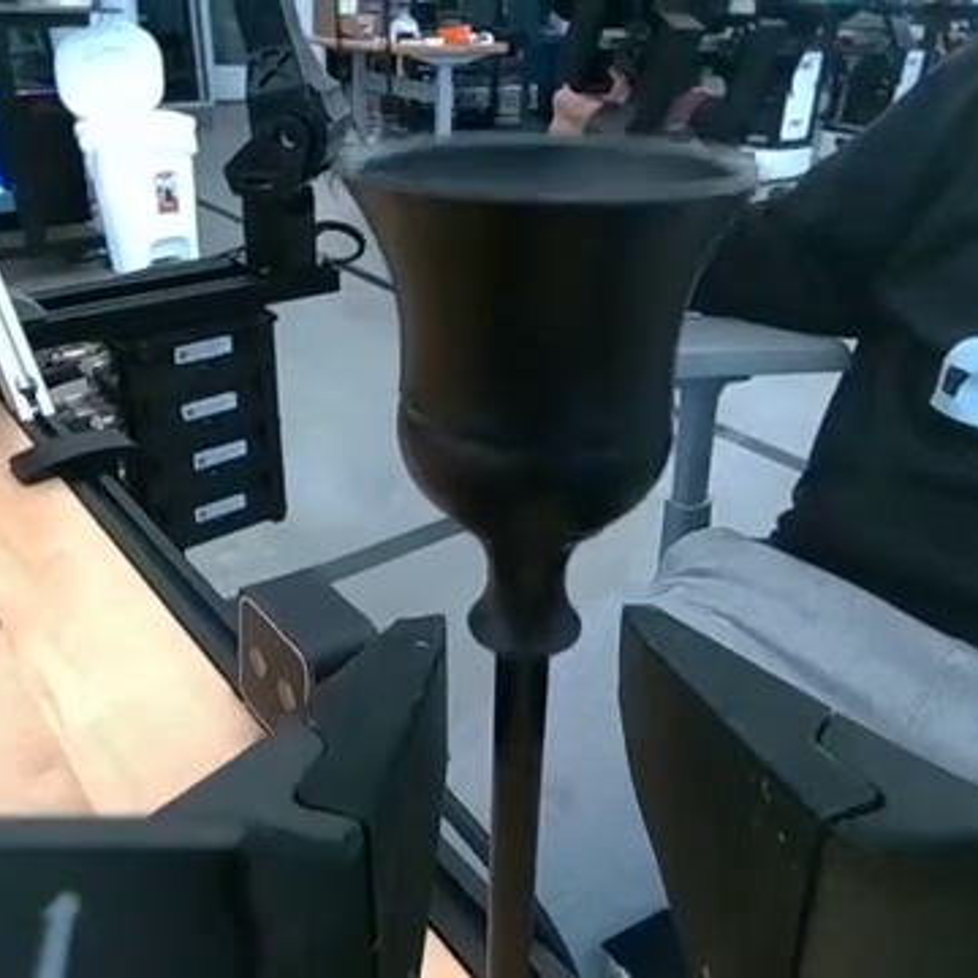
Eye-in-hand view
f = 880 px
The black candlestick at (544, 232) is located 6 centimetres from the end effector's fingertips.
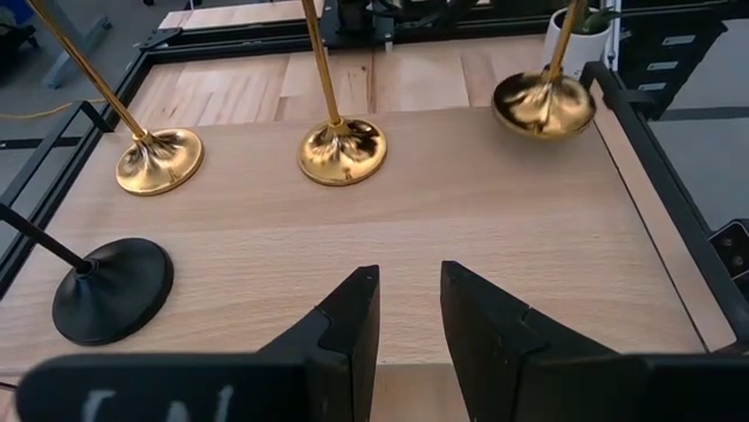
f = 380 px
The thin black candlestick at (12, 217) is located 20 centimetres from the end effector's fingertips.
